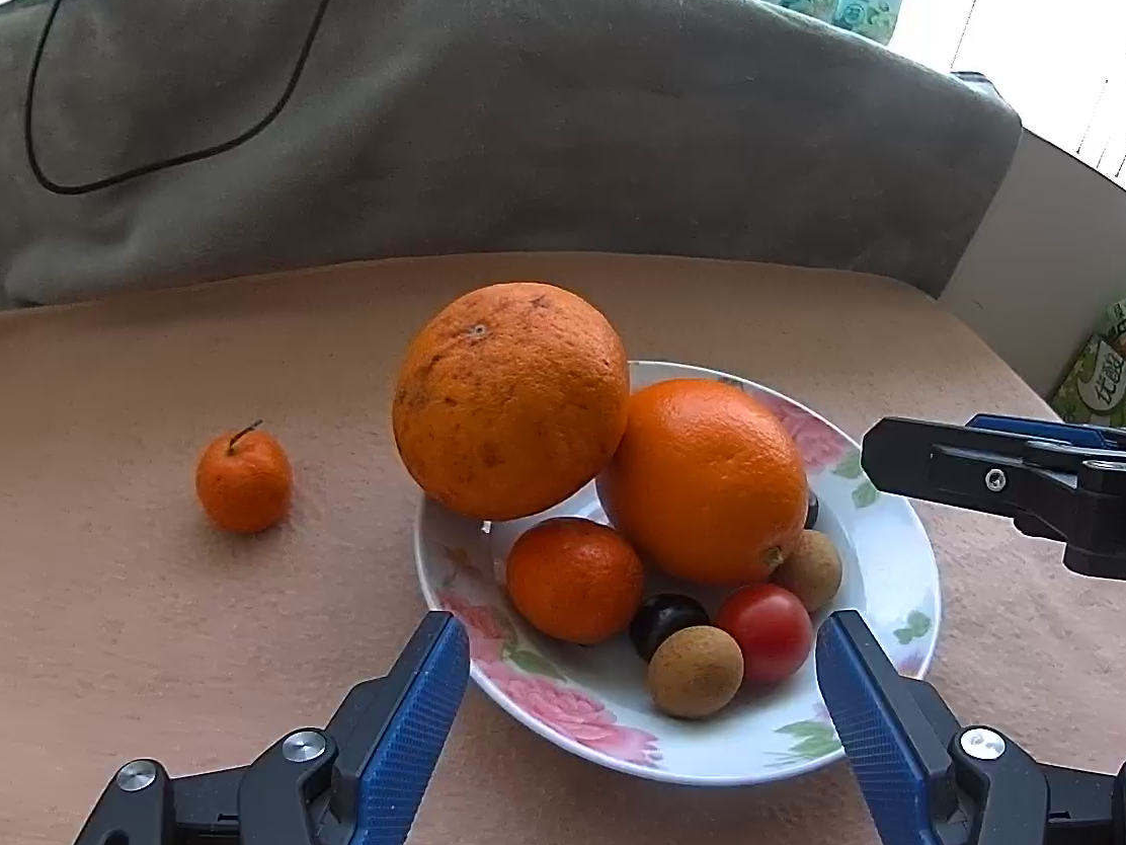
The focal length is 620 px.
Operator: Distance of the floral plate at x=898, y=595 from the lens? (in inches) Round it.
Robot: 8 inches
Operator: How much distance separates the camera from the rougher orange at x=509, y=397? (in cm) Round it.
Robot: 15 centimetres
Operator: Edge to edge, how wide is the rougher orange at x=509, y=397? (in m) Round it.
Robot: 0.07 metres
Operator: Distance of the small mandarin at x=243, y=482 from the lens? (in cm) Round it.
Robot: 18 centimetres
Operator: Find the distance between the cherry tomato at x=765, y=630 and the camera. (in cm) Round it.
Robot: 18 centimetres
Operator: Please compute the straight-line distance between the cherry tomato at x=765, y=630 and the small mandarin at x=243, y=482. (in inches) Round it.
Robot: 7 inches
